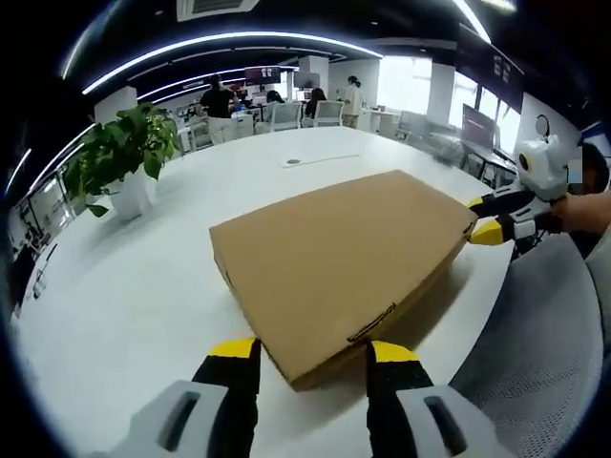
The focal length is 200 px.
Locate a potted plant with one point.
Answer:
(119, 162)

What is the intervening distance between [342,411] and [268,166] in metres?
0.59

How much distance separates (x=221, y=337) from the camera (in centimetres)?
18.6

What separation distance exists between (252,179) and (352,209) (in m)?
0.37

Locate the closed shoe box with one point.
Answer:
(339, 262)

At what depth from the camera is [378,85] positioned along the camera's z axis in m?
3.65

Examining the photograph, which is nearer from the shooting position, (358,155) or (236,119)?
(358,155)

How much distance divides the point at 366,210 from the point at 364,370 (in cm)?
15.7

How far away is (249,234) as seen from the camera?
0.16 meters

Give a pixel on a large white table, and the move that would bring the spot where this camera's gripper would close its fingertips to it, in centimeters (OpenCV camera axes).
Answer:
[143, 286], offset (-26.4, 0.8, 10.0)

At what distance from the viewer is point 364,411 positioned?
0.13 metres

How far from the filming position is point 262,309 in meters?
0.11

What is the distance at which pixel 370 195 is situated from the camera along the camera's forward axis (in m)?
0.21

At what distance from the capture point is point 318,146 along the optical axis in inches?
28.03

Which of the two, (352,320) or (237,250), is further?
(237,250)

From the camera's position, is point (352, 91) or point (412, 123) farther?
point (412, 123)

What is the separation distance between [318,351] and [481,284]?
29.7 cm

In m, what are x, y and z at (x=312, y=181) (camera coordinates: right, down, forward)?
(-0.006, -0.159, 0.458)

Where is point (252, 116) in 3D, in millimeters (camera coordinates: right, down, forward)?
(-934, -1973, 2424)

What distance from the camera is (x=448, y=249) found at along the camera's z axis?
15.4 centimetres
